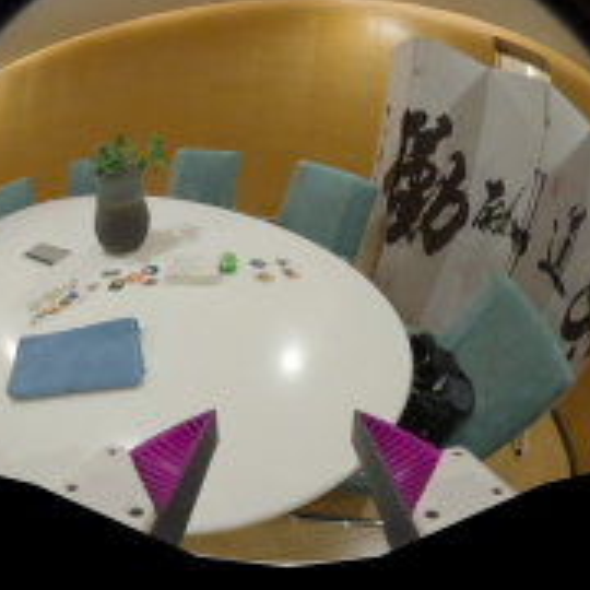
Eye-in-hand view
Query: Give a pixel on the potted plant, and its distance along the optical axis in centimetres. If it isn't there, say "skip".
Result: (126,198), 74.1 centimetres
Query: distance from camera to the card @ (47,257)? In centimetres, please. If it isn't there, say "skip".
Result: 75.8 centimetres
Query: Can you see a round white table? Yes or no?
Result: yes
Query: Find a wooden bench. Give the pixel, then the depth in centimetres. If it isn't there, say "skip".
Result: skip
